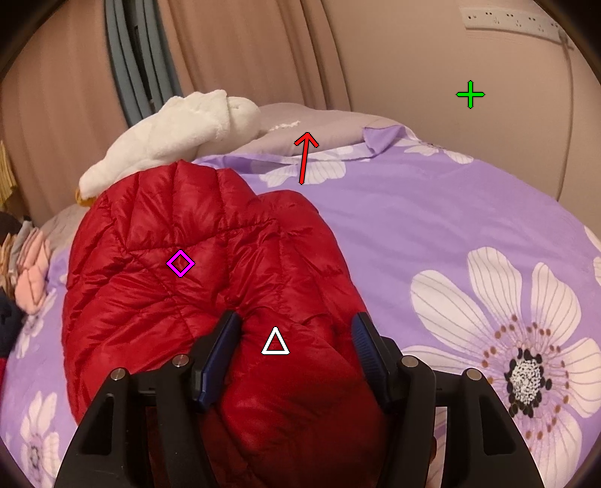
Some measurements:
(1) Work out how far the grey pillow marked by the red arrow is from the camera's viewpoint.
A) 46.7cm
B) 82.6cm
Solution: A) 46.7cm
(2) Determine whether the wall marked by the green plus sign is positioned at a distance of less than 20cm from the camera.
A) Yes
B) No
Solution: B) No
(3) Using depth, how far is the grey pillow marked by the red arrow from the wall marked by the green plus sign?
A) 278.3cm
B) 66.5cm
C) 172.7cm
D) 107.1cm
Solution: B) 66.5cm
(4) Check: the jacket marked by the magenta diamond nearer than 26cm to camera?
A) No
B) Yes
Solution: B) Yes
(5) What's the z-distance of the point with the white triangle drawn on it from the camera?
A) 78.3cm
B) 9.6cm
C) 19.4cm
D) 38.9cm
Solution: B) 9.6cm
